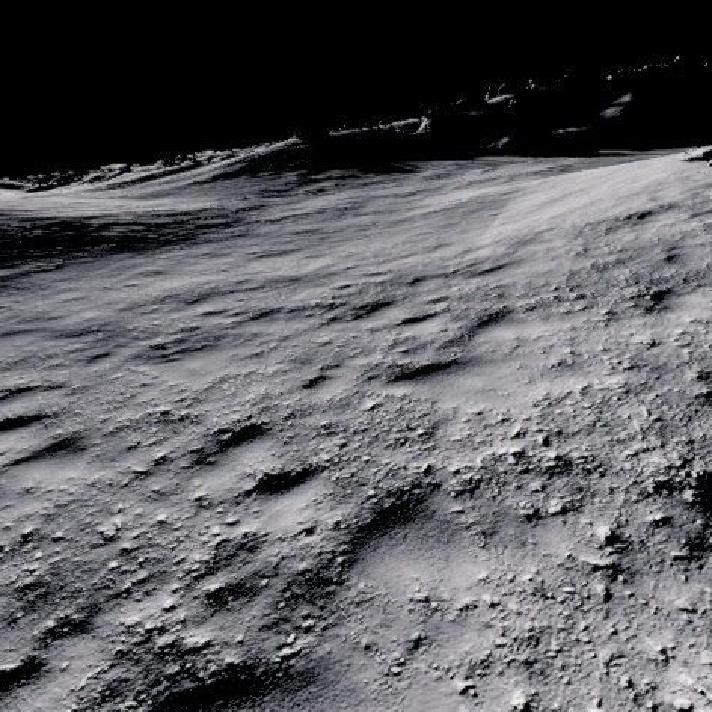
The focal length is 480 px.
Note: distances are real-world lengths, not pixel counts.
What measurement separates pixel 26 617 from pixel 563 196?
1463 cm

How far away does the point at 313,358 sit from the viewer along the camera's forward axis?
6.84 m

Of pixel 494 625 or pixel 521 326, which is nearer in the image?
pixel 494 625

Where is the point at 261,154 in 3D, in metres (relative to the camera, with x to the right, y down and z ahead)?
(-7.09, -14.91, 36.44)

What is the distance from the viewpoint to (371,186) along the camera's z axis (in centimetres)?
2452

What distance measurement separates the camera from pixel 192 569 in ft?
11.5

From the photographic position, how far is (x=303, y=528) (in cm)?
372

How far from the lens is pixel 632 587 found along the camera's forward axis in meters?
2.86

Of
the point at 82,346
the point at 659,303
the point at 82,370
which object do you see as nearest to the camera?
the point at 659,303

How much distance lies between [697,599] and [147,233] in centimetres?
1818

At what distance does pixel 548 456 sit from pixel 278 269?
29.9 feet

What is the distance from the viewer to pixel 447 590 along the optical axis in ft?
9.92

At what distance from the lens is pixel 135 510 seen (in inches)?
165

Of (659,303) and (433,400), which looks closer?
(433,400)

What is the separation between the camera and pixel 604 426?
4.28 meters

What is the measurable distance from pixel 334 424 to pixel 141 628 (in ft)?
8.60

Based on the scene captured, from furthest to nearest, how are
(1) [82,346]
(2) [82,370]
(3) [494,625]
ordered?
(1) [82,346] → (2) [82,370] → (3) [494,625]

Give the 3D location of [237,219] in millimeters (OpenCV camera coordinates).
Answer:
(-4711, -5357, 19170)

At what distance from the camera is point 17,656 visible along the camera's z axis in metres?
2.97

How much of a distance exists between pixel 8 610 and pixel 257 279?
28.6ft

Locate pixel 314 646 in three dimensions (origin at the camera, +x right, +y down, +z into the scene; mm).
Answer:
(-252, 1746, 2804)

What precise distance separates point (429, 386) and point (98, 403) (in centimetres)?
436

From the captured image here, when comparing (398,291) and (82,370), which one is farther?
(398,291)
